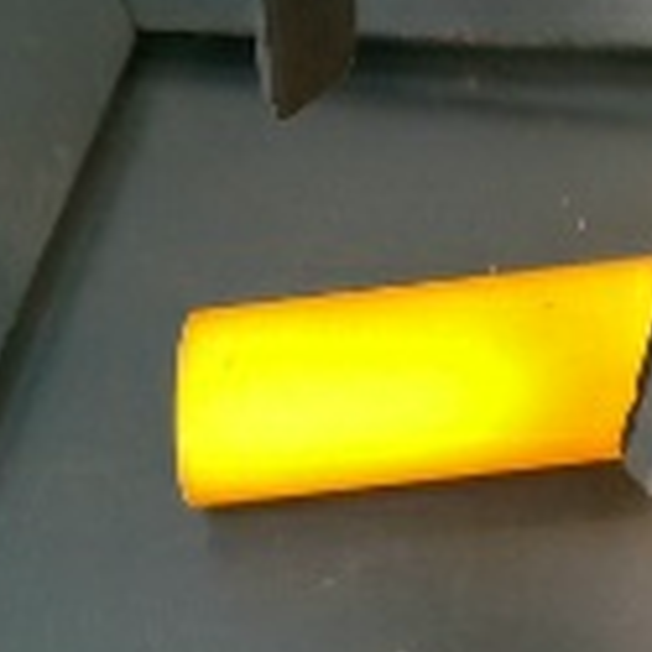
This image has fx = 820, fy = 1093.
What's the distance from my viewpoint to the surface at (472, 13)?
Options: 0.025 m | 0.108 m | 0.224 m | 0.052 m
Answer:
0.224 m
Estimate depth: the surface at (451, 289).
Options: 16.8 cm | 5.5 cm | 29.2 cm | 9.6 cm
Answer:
16.8 cm
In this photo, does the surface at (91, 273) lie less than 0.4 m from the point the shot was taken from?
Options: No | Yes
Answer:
Yes
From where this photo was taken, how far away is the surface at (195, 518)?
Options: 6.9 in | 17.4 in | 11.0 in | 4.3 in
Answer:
6.9 in
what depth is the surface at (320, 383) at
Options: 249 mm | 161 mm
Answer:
161 mm
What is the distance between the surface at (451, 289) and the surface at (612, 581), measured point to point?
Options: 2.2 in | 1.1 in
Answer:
2.2 in
